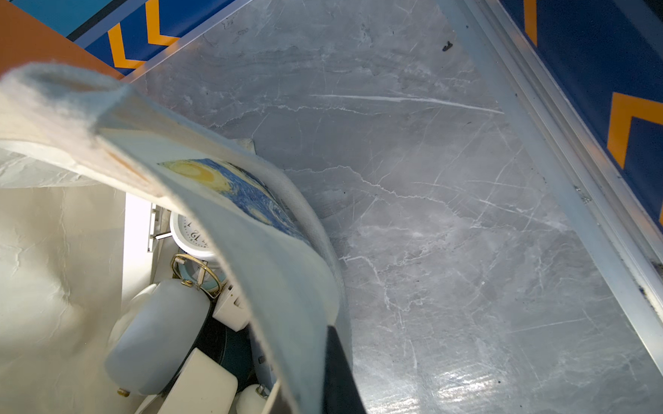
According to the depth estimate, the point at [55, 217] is 9.6 inches from the camera.
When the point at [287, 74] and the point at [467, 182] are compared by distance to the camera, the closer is the point at [467, 182].
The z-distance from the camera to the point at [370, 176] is 12.4 inches.
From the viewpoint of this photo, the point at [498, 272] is 10.7 inches away.
